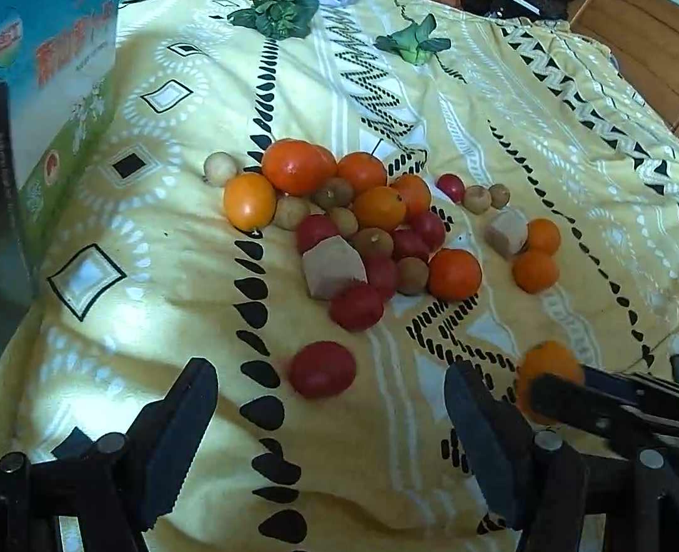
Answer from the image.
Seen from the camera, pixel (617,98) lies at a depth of 66.1 cm.
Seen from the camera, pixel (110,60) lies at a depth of 21.0 cm.
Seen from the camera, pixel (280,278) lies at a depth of 21.4 cm.
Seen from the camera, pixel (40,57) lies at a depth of 11.6 cm.
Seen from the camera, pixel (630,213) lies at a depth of 40.6 cm.
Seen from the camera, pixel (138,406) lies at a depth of 14.0 cm.
